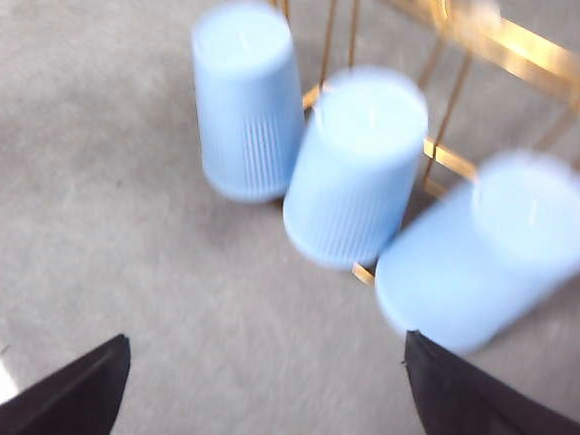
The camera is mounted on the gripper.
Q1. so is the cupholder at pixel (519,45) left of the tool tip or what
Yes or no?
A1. No.

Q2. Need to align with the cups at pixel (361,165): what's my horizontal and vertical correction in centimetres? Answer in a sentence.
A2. Depth aside, aligning with the cups at pixel (361,165) needs a move of 4.5 cm to the right and 2.6 cm up.

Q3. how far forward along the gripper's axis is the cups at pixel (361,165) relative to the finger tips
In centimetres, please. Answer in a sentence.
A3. In the gripper's forward direction, the gap from the tips to the cups at pixel (361,165) measures 11.3 cm.

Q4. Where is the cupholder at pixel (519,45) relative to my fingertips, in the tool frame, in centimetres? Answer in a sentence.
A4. You'd move 11.2 cm to the right, 8.0 cm up and 11.6 cm forward.

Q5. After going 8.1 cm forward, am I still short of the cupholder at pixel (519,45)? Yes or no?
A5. Yes.

